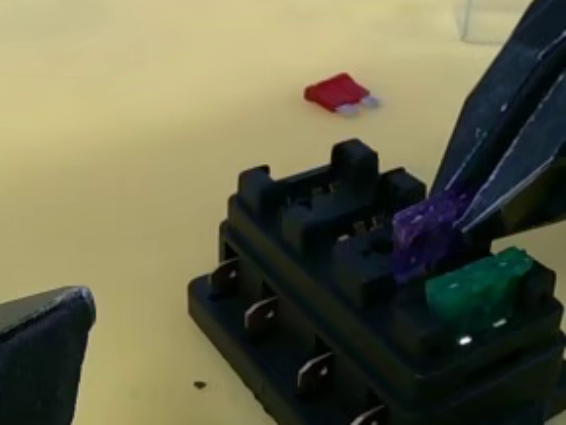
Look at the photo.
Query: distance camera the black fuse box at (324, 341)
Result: 13.2 cm
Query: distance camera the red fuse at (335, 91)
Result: 25.1 cm
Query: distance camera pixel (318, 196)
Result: 15.3 cm
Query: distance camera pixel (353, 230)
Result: 14.6 cm
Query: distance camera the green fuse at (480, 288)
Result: 11.8 cm
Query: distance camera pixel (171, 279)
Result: 17.9 cm
